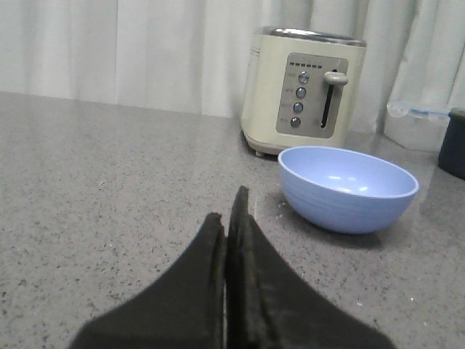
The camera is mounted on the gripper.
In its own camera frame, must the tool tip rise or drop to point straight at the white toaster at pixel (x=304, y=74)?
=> up
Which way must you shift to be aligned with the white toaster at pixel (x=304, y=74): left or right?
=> right
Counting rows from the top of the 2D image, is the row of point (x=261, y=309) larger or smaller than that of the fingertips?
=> larger
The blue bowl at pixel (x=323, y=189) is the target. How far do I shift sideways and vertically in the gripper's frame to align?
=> 3.2 inches right; 2.3 inches down
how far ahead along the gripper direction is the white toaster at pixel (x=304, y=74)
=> around 15.3 inches
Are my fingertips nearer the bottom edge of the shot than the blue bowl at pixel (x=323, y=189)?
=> yes
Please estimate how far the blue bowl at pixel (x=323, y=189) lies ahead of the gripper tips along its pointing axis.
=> around 7.0 inches
